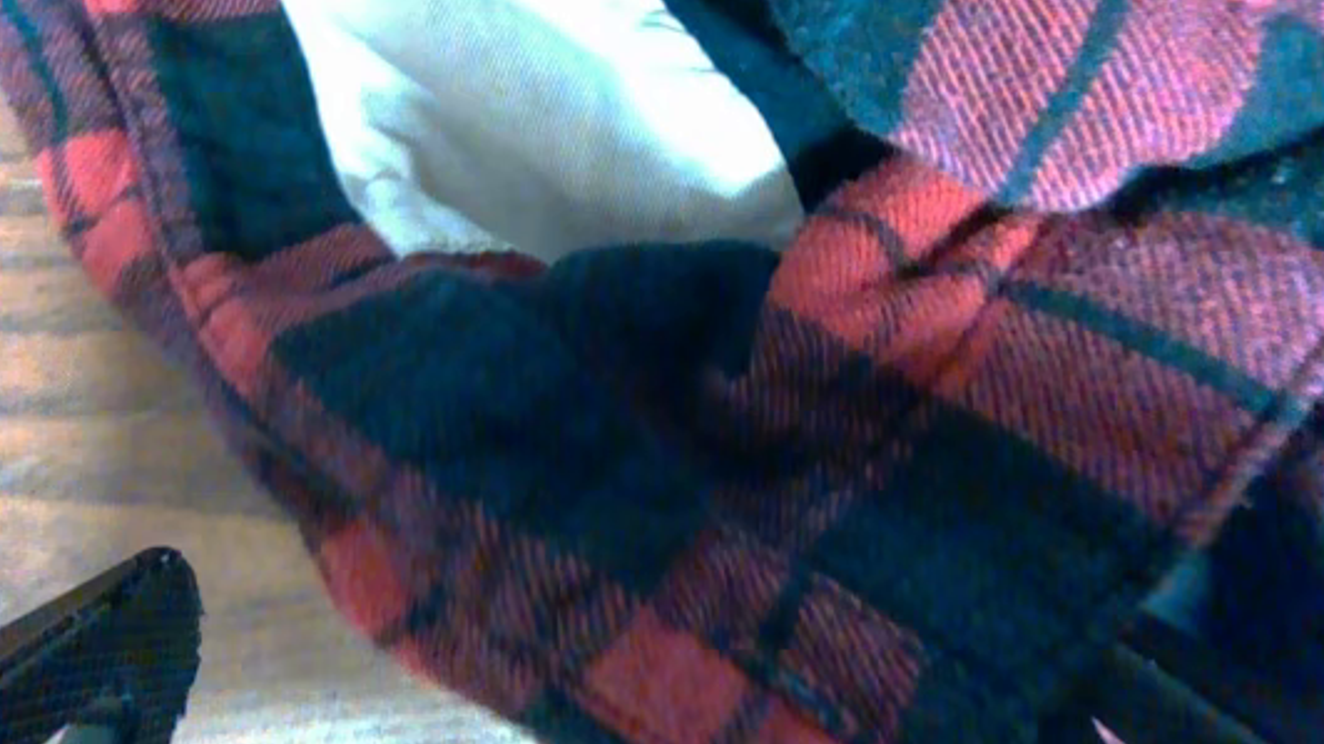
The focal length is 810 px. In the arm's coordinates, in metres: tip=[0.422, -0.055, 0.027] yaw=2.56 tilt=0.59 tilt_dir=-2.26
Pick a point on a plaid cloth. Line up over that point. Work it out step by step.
Plaid cloth: at (735, 496)
Spot straight below the gripper: (558, 589)
Error right in the picture ≈ 0.017 m
Error up in the picture ≈ 0.012 m
Picture right, in the arm's axes = (cos(yaw), sin(yaw)) = (cos(2.56), sin(2.56)) = (-0.836, 0.549)
Picture up, in the arm's axes = (-sin(yaw), cos(yaw)) = (-0.549, -0.836)
Move = error right × picture right + error up × picture up = 0.017 × (-0.836, 0.549) + 0.012 × (-0.549, -0.836) = (-0.021, -0.001) m
New position = tip + move = (0.422, -0.055) + (-0.021, -0.001) = (0.401, -0.056) m
Length of the move = √((-0.021)² + (-0.001)²) = 0.021 m
Lined up already (within 0.02 m)? 0.021 ≥ 0.02, so no
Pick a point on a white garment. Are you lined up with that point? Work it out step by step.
White garment: at (541, 128)
Spot straight below the gripper: (558, 589)
Error right in the picture ≈ -0.002 m
Error up in the picture ≈ 0.058 m
Picture right, in the arm's axes = (cos(yaw), sin(yaw)) = (cos(2.56), sin(2.56)) = (-0.836, 0.549)
Picture up, in the arm's axes = (-sin(yaw), cos(yaw)) = (-0.549, -0.836)
Move = error right × picture right + error up × picture up = -0.002 × (-0.836, 0.549) + 0.058 × (-0.549, -0.836) = (-0.030, -0.050) m
New position = tip + move = (0.422, -0.055) + (-0.030, -0.050) = (0.392, -0.105) m
Length of the move = √((-0.030)² + (-0.050)²) = 0.058 m
Lined up (within 0.02 m)? 0.058 ≥ 0.02, so no
